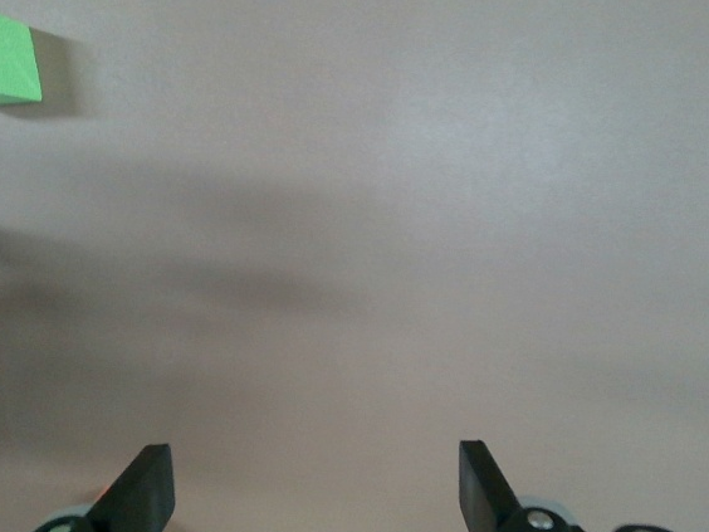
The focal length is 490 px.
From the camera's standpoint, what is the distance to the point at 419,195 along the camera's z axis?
1.392 ft

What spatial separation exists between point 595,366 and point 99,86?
50.9 cm

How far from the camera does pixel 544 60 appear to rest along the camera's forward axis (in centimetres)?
39.7

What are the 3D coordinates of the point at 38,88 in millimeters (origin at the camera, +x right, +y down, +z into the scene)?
(-272, -152, 413)

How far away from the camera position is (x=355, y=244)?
0.435 meters

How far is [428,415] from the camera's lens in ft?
1.535

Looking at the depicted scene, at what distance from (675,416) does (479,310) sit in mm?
216

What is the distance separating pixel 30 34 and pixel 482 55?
38.0cm

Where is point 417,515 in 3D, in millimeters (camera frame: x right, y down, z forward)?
(65, 254, 491)

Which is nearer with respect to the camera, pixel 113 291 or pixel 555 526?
pixel 555 526

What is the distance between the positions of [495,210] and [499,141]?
2.30 inches

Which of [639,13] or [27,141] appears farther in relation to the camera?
[27,141]

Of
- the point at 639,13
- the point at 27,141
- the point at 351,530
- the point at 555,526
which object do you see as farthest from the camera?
the point at 351,530

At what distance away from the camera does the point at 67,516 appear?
0.356ft

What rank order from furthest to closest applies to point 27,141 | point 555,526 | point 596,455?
point 596,455
point 27,141
point 555,526

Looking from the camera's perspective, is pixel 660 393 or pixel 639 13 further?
pixel 660 393

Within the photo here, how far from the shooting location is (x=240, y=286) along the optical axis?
17.65 inches

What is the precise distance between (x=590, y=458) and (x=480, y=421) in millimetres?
114

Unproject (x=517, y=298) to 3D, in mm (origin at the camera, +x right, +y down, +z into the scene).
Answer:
(147, 30, 440)

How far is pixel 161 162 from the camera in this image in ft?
1.402

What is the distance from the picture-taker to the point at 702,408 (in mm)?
454

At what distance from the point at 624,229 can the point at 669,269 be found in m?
0.056

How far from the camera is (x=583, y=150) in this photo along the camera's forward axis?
16.17 inches
